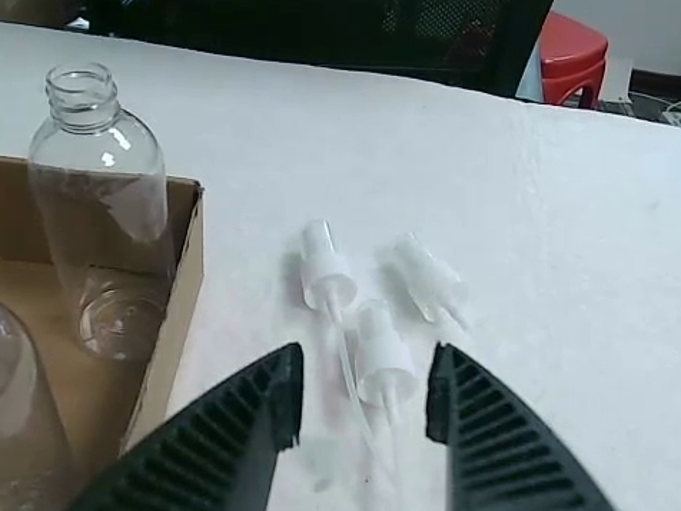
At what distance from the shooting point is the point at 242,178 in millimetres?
361

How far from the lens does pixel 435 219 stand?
35.2 cm

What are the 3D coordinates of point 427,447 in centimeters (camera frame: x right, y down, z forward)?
(3.2, 7.2, 24.4)

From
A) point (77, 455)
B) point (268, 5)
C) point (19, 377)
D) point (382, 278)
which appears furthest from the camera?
point (268, 5)

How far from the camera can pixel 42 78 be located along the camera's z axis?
1.369ft

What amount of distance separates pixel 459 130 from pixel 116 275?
0.266 meters

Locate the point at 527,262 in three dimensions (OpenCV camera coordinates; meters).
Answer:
(0.095, 0.004, 0.334)

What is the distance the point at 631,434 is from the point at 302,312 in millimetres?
142

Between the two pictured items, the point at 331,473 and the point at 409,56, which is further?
the point at 409,56

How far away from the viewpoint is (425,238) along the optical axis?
1.110ft

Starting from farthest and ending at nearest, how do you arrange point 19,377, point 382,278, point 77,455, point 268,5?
point 268,5, point 382,278, point 77,455, point 19,377

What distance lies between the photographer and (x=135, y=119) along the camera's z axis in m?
0.206

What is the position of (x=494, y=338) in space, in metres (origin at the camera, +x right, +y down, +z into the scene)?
(0.068, 0.037, 0.291)

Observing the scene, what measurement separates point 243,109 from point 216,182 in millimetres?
82

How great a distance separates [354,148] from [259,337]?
163 mm

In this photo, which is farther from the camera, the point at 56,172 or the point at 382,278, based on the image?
the point at 382,278

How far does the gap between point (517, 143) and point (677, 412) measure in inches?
7.91

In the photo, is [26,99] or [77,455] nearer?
[77,455]

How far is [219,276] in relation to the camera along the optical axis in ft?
0.982

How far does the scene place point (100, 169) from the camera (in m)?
0.195

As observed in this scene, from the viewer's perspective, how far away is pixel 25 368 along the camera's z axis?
15.5 cm

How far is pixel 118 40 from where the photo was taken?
18.37 inches

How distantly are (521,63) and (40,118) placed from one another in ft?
1.256
